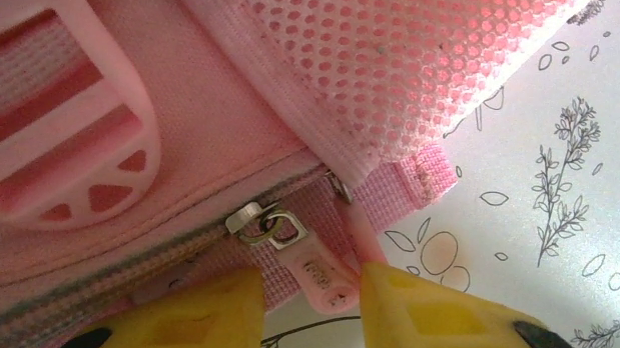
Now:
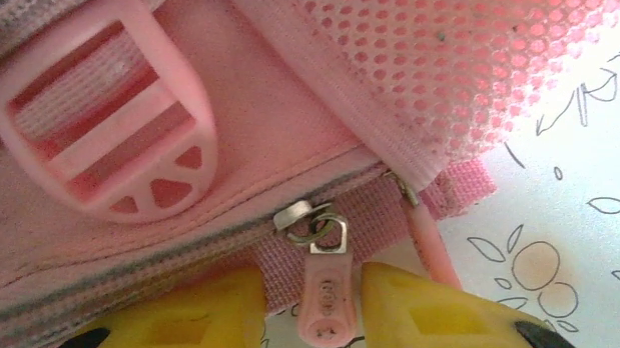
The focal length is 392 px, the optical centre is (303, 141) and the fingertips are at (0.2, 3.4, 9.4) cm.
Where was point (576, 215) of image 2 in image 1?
[471, 207]
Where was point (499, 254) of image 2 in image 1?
[410, 245]
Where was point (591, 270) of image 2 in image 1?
[481, 254]
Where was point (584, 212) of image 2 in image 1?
[477, 205]
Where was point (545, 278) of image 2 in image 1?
[446, 263]
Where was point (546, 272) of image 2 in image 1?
[447, 258]
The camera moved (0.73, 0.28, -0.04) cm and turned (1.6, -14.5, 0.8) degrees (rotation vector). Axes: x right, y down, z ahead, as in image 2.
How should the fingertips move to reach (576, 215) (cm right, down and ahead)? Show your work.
Match in image 1: (471, 207)
Lens distortion: small
With the camera's turn undone = (471, 207) rotated by (-1.6, 14.5, -0.8) degrees = (609, 227)
Shift in x = 609 - 576 = 33 px
Pixels from centre = 609 - 303 = 306 px
Depth = (focal length * move right - pixels from centre * move ahead) / shift = (392 * 0.73 - 306 * (-0.04)) / 33 = (286.16 - (-12.24)) / 33 = 298.4 / 33 = 9.0 cm
Right of the camera = (x - centre x) * depth / focal length = (576 - 303) * 9.0 / 392 = 6.3 cm
Down from the camera = (y - centre y) * depth / focal length = (215 - 141) * 9.0 / 392 = 1.7 cm
Offset = (right, down, depth) - fingertips = (6.3, 1.7, 9.0) - (0.2, 3.4, 9.4) = (6.1, -1.7, -0.4) cm
Is that point where the fingertips would close? no
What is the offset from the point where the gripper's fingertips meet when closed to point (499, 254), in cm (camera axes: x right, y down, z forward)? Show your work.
Match in image 1: (410, 245)
Lens distortion: small
With the camera's turn undone = (410, 245) rotated by (-1.6, 14.5, -0.8) degrees = (531, 267)
Shift in x = 531 - 499 = 32 px
Pixels from centre = 531 - 303 = 228 px
Depth = (focal length * move right - pixels from centre * move ahead) / shift = (392 * 0.73 - 228 * (-0.04)) / 32 = (286.16 - (-9.12)) / 32 = 295.28 / 32 = 9.2 cm
Right of the camera = (x - centre x) * depth / focal length = (499 - 303) * 9.2 / 392 = 4.6 cm
Down from the camera = (y - centre y) * depth / focal length = (254 - 141) * 9.2 / 392 = 2.7 cm
Offset = (right, down, depth) - fingertips = (4.6, 2.7, 9.2) - (0.2, 3.4, 9.4) = (4.4, -0.7, -0.2) cm
Is that point where the fingertips would close? maybe
